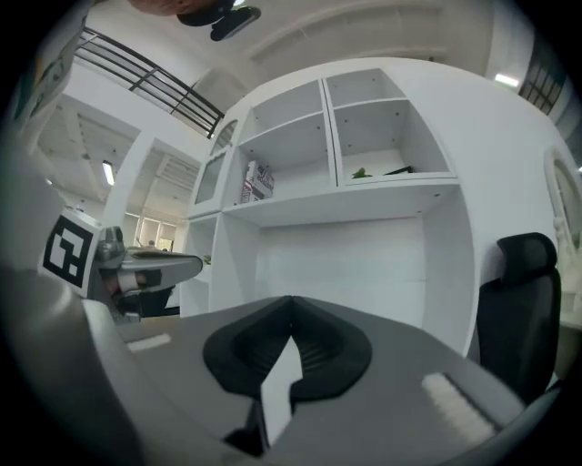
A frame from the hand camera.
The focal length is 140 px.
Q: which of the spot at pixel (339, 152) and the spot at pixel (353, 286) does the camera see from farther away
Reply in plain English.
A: From the camera's viewpoint, the farther of the spot at pixel (339, 152) and the spot at pixel (353, 286) is the spot at pixel (353, 286).
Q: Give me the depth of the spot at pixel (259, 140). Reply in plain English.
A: Seen from the camera, the spot at pixel (259, 140) lies at a depth of 0.51 meters.
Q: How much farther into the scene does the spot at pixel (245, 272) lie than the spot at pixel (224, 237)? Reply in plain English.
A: How much farther the spot at pixel (245, 272) is than the spot at pixel (224, 237) from the camera: 0.08 meters.
